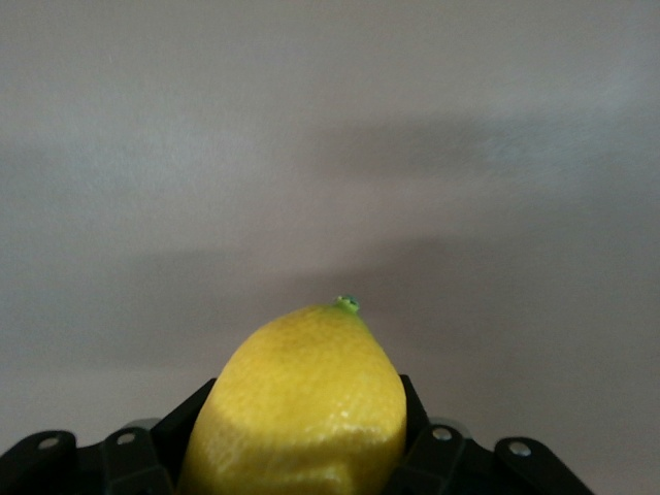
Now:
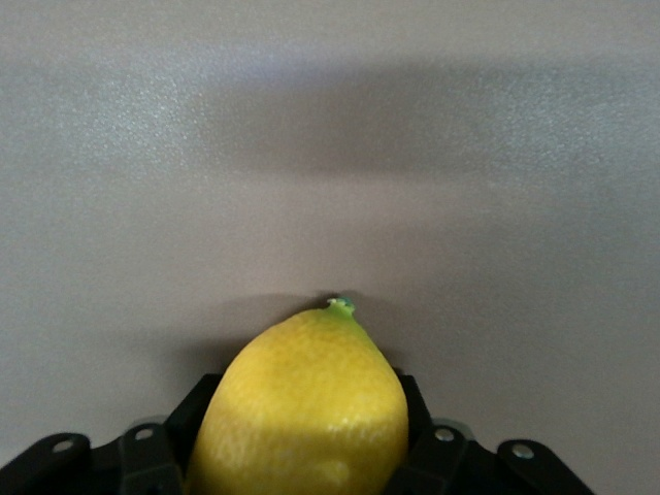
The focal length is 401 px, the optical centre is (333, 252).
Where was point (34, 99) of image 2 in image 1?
[117, 158]
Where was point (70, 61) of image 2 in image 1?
[136, 138]
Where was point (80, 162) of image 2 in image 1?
[140, 189]
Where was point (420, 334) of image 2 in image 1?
[333, 280]
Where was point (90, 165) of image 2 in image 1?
[145, 191]
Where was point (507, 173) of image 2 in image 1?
[370, 184]
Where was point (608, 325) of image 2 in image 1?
[445, 270]
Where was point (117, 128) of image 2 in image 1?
[159, 170]
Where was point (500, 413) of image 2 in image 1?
[389, 329]
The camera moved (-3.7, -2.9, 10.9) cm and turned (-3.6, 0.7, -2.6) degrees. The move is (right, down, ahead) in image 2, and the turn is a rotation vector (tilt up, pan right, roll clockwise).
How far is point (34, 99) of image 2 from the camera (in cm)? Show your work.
Match in image 1: (117, 158)
Lens distortion: small
With the camera's turn undone = (117, 158) rotated by (3.6, -0.7, 2.6) degrees = (112, 120)
Disparity in x = 112 - 34 = 78 px
Pixels from centre = 112 - 333 = -221 px
Depth = (focal length * move right - pixels from centre * move ahead) / disparity = (401 * (-3.7) - (-221) * 10.9) / 78 = (-1483.7 - (-2408.9)) / 78 = 925.2 / 78 = 11.9 cm
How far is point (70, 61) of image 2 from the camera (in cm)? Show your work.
Match in image 1: (136, 138)
Lens distortion: small
With the camera's turn undone = (136, 138) rotated by (3.6, -0.7, 2.6) degrees = (132, 100)
Disparity in x = 132 - 70 = 62 px
Pixels from centre = 132 - 333 = -201 px
Depth = (focal length * move right - pixels from centre * move ahead) / disparity = (401 * (-3.7) - (-201) * 10.9) / 62 = (-1483.7 - (-2190.9)) / 62 = 707.2 / 62 = 11.4 cm
